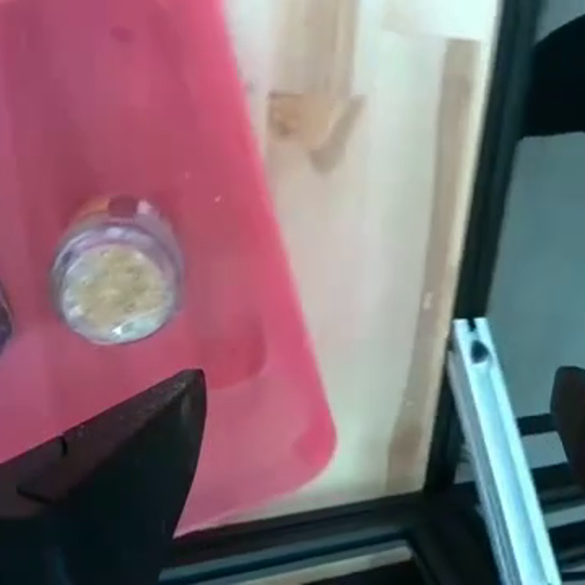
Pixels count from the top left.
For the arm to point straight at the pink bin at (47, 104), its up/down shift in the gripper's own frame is 0.056 m up.
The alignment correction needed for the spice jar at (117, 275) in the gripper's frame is 0.073 m left and 0.009 m up.
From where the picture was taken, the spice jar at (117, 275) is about 0.153 m away.
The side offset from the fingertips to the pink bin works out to 0.109 m left.
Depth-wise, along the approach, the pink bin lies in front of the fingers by 0.095 m.
